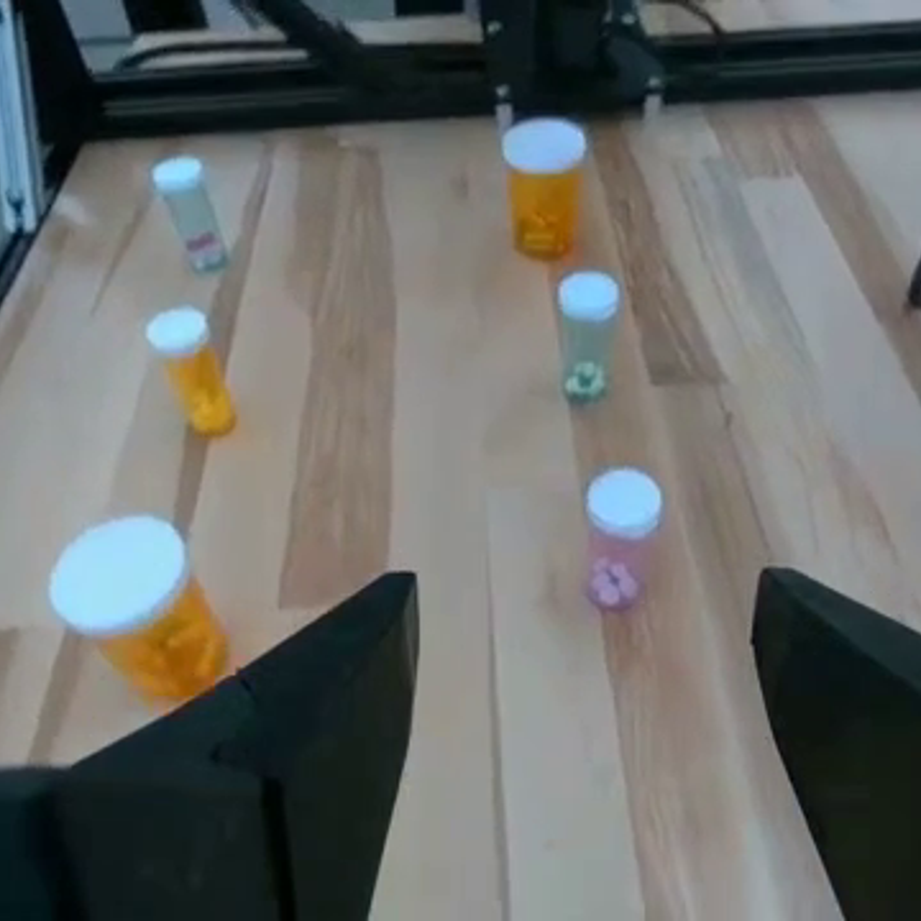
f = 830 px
### In the frame, are the gripper jaws left or right of the pink bottle at (622, 495)? Return JSON.
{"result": "left"}

### As pictured, is the small medicine bottle at (129, 599) to the left or the right of the gripper fingers? Return JSON.
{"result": "left"}

### Would a 0.3 metres forward shift leave the gripper's fingertips short of the small medicine bottle at (129, 599)? Return JSON.
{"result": false}

